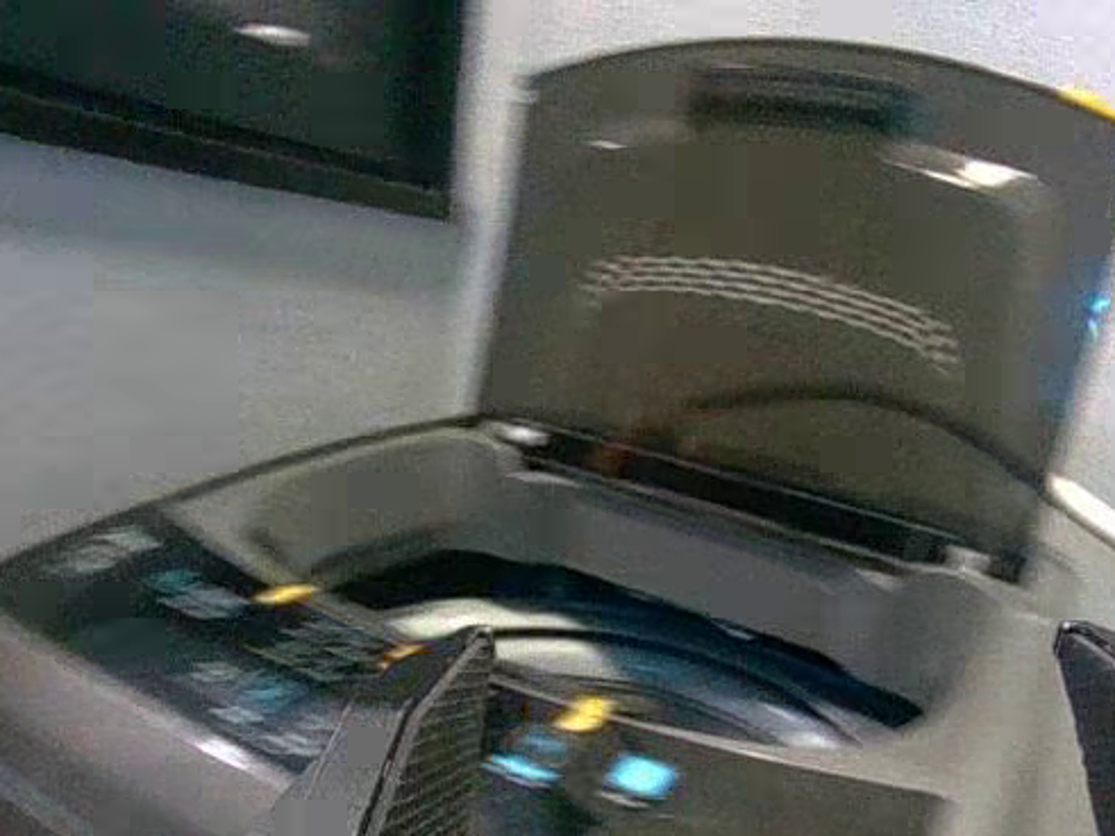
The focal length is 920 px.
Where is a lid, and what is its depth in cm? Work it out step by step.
Pixel: (807, 266)
Endpoints: (745, 476), (854, 47)
Apparent size = sqrt((854 - 745)**2 + (476 - 47)**2) = 443 px
Physical size ~ 26.4 cm
Distance = focal length * physical size / apparent size = 920 * 26.4 / 443 = 54.8 cm
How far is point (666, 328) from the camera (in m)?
0.61
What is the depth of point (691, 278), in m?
0.60
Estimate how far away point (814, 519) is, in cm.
56.3
